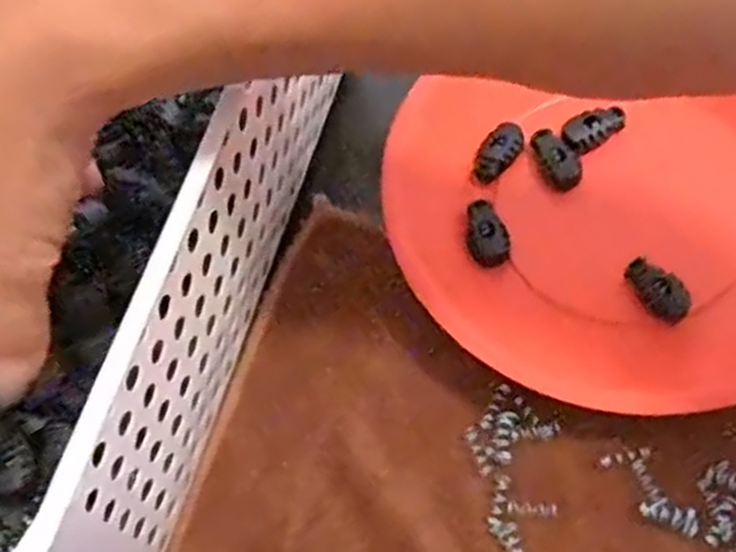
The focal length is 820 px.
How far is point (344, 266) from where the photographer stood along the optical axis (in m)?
0.347

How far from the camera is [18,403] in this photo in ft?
0.924

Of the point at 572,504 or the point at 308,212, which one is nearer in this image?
the point at 572,504

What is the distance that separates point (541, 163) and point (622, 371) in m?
0.103

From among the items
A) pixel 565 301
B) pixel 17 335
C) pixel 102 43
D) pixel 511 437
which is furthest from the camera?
pixel 565 301

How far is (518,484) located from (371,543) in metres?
0.057

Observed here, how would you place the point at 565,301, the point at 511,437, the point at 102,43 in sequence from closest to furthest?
the point at 102,43 → the point at 511,437 → the point at 565,301

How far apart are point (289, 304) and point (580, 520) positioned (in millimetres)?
146

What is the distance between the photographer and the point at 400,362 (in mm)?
323

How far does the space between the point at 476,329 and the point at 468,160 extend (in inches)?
3.45

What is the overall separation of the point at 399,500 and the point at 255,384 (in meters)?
0.075

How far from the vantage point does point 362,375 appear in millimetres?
324

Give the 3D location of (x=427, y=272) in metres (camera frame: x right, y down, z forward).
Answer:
(0.023, -0.001, 0.317)

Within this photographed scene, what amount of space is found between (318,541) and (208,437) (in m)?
0.057

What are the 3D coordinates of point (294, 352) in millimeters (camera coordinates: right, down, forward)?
(-30, 31, 333)

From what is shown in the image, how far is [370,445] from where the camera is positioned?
1.014 ft

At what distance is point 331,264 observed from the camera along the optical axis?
13.72 inches

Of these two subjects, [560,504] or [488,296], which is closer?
[560,504]

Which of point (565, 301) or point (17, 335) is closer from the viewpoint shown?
point (17, 335)

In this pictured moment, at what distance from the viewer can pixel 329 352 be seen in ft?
1.086

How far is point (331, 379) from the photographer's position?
0.325 m

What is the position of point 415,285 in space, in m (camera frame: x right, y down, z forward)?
(0.018, 0.004, 0.309)

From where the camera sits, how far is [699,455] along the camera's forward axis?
0.285 metres
